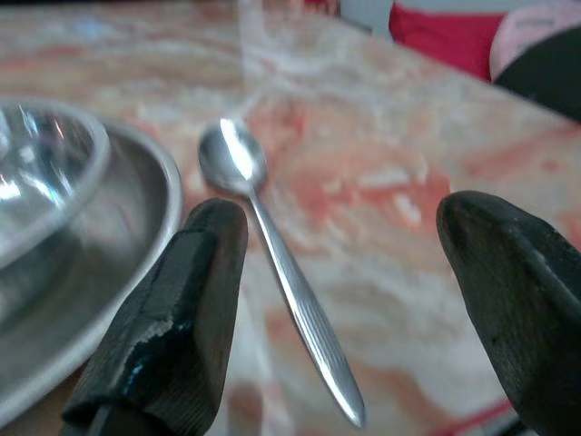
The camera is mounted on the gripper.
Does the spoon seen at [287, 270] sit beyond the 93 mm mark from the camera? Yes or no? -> Yes.
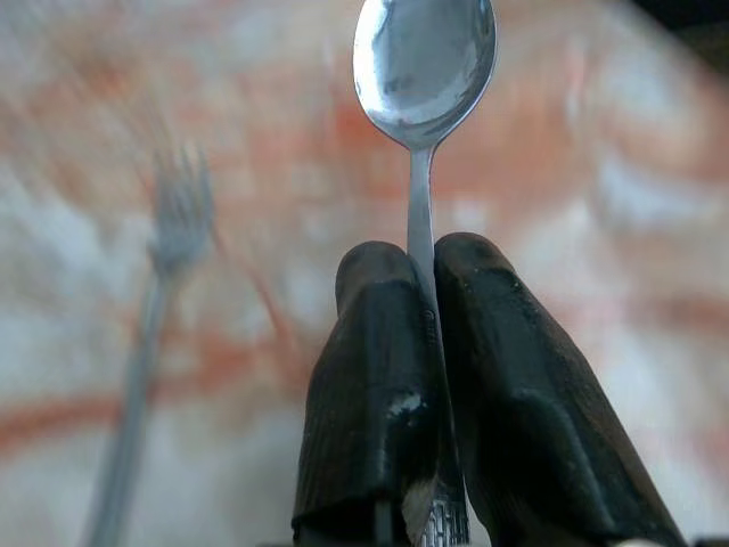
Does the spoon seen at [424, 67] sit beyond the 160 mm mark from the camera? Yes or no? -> No.
